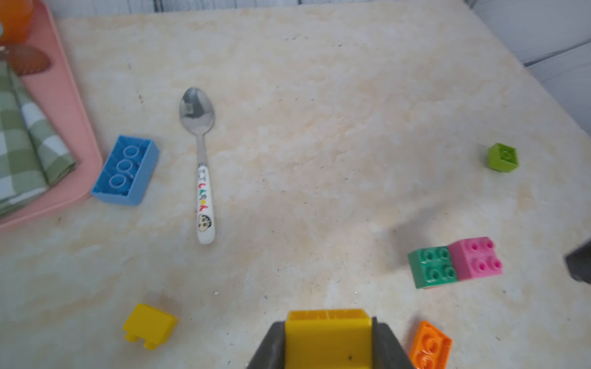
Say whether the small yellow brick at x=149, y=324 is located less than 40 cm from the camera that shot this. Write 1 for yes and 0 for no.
1
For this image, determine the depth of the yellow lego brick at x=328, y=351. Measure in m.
0.081
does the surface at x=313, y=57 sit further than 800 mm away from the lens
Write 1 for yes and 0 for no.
0
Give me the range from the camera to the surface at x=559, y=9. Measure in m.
0.449
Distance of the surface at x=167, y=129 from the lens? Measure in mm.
336
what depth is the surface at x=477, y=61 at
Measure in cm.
46.1
